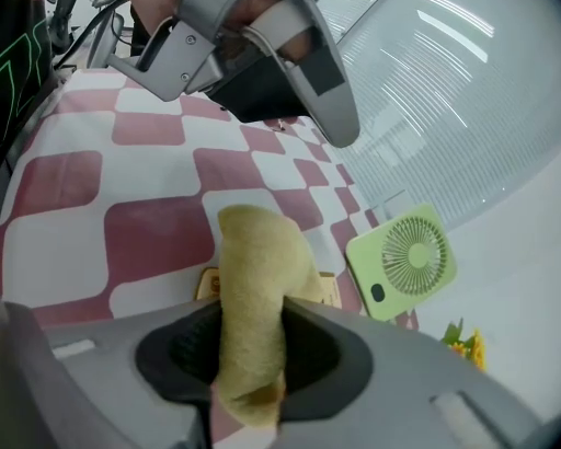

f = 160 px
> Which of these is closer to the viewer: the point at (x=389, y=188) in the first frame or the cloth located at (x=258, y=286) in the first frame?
The cloth located at (x=258, y=286) in the first frame, I think.
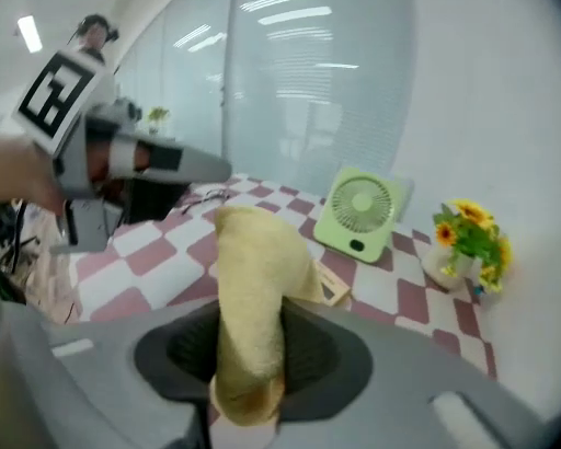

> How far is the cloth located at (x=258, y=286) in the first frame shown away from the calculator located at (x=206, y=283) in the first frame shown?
That's roughly 0.037 m.
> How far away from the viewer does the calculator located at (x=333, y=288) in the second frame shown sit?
Maybe 0.223 m.
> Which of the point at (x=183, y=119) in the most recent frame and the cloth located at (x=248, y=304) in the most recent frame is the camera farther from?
It would be the point at (x=183, y=119) in the most recent frame.
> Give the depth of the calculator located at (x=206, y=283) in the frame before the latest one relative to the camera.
0.101 m, roughly.
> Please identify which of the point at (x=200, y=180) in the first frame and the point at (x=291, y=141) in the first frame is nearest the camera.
That would be the point at (x=200, y=180) in the first frame.
